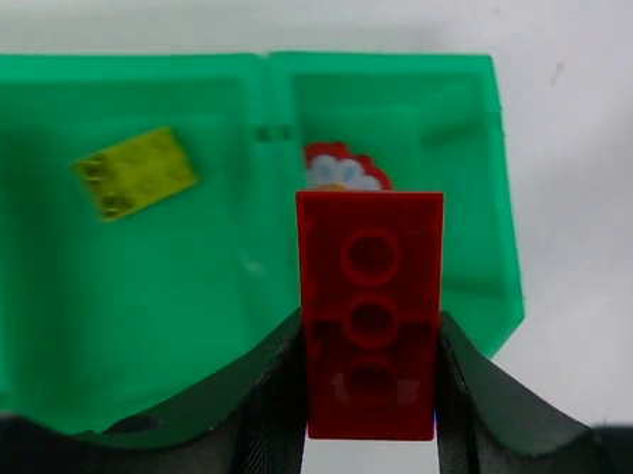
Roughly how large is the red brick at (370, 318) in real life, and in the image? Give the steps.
Actual span ≈ 5.7 cm
Endpoints: (370, 190), (370, 439)
Span in the image = 439 − 190 = 249 px
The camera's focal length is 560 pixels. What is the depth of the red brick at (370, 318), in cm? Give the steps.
Distance = focal length × actual span ÷ span in the image = 560 × 5.7 ÷ 249 = 12.8 cm
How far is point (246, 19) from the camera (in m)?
0.30
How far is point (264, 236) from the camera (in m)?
0.23
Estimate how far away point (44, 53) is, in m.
0.26
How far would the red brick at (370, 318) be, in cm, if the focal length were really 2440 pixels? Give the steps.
Distance = focal length × actual span ÷ span in the image = 2440 × 5.7 ÷ 249 = 55.9 cm
